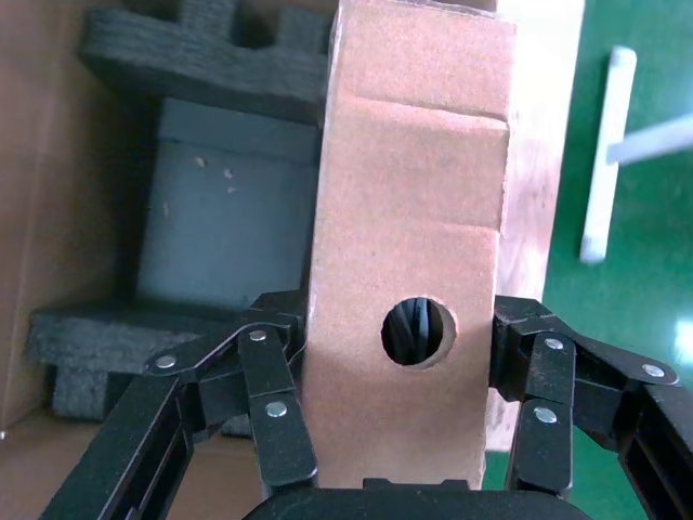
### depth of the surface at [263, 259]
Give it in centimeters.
That's 52.0 cm.

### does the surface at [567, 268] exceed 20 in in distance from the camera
yep

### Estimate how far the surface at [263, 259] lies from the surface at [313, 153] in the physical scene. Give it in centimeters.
Roughly 12.7 cm.

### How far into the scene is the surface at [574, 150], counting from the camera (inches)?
Around 43.5 in.

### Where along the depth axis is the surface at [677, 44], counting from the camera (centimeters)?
It's 110.0 cm away.

